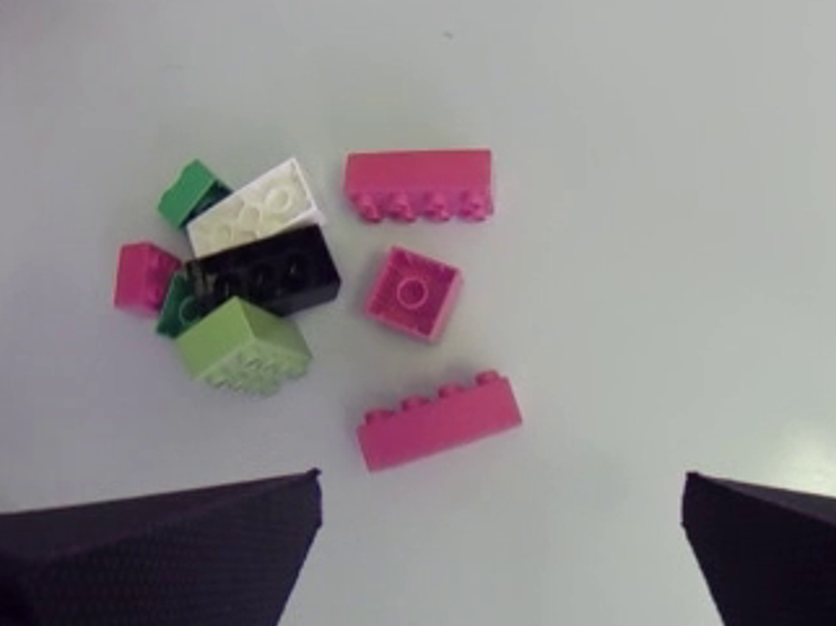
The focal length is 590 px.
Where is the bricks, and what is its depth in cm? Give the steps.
Location: (440, 419)
Endpoints: (361, 446), (514, 395)
Span in pixels = sqrt((514 - 361)**2 + (446 - 395)**2) = 161 px
Physical span ~ 6.3 cm
Depth = focal length * physical span / span in pixels = 590 * 6.3 / 161 = 23.1 cm
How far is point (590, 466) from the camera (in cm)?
24.9
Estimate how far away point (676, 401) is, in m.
0.252
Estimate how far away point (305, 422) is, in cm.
25.7
